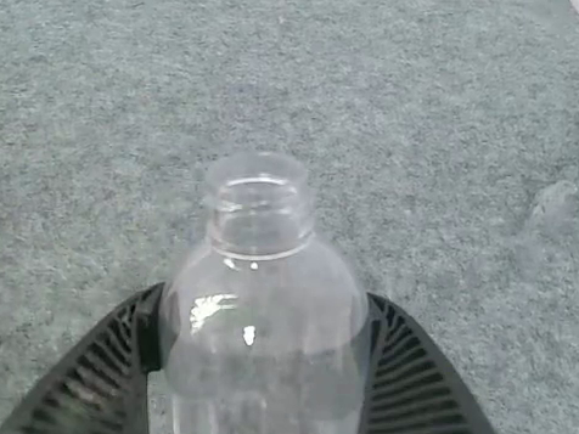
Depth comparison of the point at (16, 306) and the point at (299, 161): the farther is the point at (299, 161).
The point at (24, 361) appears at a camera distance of two hundred fifty-three millimetres.
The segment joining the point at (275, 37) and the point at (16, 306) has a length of two hundred seventy-seven millimetres.
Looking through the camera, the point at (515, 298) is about three hundred twenty-five millimetres away.
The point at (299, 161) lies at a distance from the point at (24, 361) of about one hundred ninety-five millimetres.
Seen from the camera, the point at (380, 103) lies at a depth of four hundred five millimetres.
